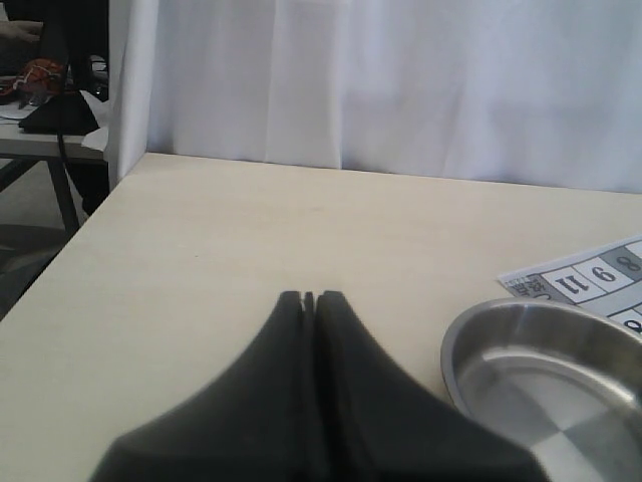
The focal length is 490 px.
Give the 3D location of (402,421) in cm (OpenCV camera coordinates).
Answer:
(1.1, 2.6, 6.5)

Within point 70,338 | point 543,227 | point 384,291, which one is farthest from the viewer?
point 543,227

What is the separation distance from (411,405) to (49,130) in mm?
923

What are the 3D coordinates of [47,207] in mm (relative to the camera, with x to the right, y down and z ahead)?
(-975, -41, 1790)

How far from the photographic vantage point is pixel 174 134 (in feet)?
2.289

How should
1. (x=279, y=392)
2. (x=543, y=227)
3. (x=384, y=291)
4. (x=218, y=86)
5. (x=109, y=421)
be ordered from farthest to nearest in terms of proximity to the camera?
1. (x=218, y=86)
2. (x=543, y=227)
3. (x=384, y=291)
4. (x=109, y=421)
5. (x=279, y=392)

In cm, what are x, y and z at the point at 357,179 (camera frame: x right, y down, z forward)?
(5.3, -5.4, 67.4)

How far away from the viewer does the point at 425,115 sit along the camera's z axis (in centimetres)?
65.8

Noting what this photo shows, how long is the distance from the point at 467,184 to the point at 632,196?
22.3 centimetres

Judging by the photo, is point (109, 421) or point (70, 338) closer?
point (109, 421)

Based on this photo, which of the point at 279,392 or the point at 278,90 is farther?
the point at 278,90

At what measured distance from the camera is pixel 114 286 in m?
0.447

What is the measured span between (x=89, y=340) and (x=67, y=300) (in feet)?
0.194

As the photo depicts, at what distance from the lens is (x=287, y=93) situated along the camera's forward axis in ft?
2.133

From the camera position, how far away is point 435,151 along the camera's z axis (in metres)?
0.681

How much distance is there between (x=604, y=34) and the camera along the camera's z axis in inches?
23.50

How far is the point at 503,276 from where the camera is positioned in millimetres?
486

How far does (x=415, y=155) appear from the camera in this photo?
68.7 cm

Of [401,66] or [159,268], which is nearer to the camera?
[159,268]

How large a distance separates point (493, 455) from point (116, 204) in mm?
582

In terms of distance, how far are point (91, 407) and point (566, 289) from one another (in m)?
0.414

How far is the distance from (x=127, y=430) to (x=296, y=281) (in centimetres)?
19.1

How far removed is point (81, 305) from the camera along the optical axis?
42.4cm
